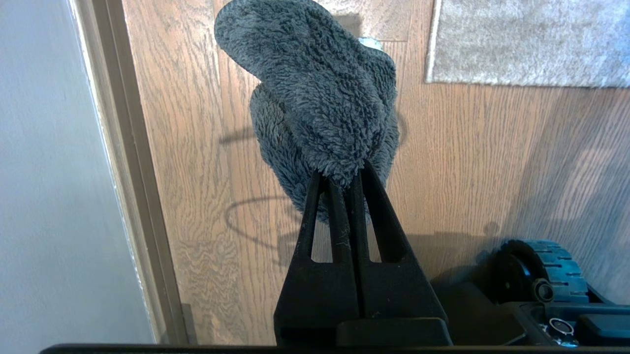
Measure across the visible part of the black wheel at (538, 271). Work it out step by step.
Physical span ≈ 12.6 cm
Opposite edges: (493, 271), (581, 271)
Apparent span = 581 - 493 = 88 px
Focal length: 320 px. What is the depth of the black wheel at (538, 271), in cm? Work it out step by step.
Depth = focal length * physical span / apparent span = 320 * 12.6 / 88 = 45.8 cm
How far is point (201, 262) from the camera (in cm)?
56.8
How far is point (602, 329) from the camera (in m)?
0.346
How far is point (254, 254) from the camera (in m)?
0.562
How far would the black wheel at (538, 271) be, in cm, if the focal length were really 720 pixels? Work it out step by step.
Depth = focal length * physical span / apparent span = 720 * 12.6 / 88 = 103.1 cm
